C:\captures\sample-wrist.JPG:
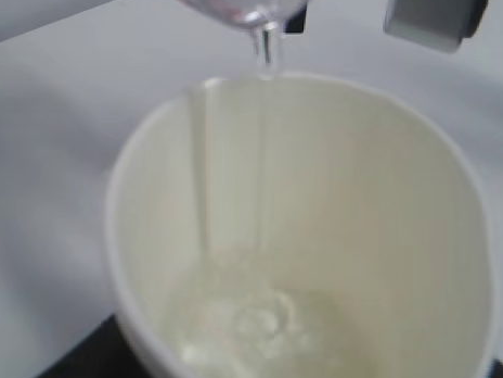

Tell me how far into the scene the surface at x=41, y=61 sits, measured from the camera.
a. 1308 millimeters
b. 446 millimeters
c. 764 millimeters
b.
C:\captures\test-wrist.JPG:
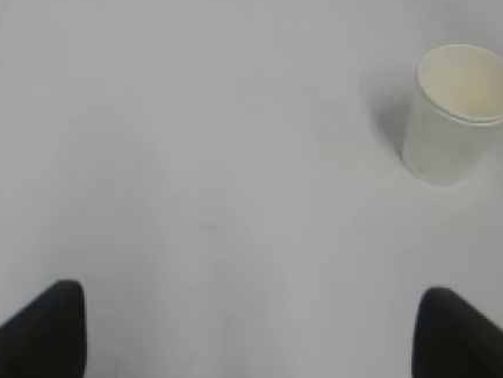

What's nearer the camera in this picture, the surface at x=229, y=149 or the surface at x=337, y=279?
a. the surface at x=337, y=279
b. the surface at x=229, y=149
a.
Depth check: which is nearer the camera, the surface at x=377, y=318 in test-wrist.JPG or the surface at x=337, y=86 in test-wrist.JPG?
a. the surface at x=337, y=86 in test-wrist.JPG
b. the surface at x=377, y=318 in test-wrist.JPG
b.
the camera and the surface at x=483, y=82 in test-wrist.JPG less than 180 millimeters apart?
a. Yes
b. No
b.
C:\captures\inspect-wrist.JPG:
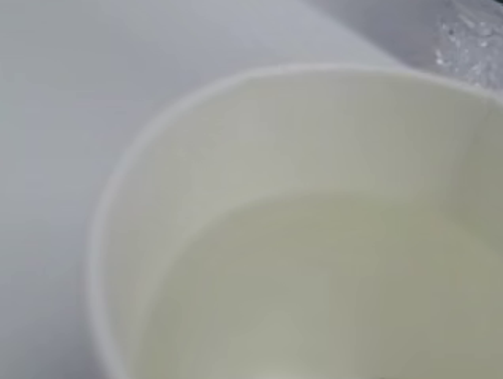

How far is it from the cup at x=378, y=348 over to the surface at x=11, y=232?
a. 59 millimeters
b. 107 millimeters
b.
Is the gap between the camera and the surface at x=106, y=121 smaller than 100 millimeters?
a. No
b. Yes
a.
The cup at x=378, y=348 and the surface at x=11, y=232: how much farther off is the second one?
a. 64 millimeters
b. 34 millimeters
a.
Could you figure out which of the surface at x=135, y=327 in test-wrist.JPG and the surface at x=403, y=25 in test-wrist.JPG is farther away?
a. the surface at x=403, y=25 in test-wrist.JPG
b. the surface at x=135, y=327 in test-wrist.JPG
a.
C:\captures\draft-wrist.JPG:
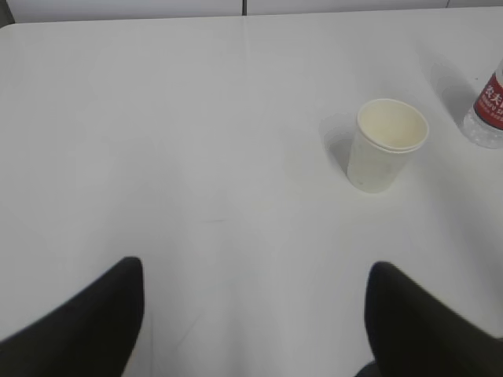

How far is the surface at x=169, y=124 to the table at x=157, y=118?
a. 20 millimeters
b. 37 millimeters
a.
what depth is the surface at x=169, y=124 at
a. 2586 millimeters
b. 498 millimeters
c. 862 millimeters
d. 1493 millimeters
b.
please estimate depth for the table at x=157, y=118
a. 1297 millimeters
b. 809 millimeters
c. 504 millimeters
c.
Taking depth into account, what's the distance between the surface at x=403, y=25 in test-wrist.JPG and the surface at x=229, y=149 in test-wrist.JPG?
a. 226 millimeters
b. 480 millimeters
a.
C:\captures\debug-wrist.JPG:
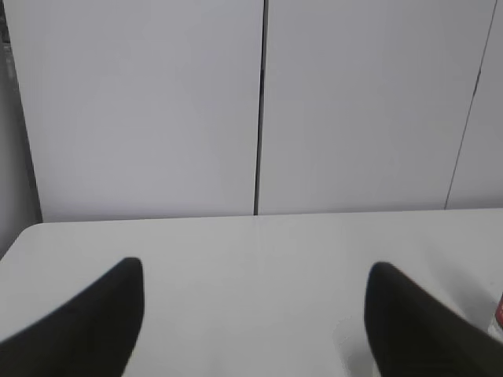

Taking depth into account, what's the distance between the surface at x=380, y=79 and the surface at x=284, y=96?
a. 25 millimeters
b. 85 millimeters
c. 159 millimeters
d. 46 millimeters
c.
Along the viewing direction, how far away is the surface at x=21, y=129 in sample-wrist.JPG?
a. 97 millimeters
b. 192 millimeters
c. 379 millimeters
c.
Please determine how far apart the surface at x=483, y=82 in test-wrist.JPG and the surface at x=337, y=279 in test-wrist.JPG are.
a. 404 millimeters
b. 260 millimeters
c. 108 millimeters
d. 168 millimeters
d.
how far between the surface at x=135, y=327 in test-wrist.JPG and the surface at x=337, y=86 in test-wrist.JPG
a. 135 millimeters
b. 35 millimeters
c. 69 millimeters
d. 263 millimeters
d.
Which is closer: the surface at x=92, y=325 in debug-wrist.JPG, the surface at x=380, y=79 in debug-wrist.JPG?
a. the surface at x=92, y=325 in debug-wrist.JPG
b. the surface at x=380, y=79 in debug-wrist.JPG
a.
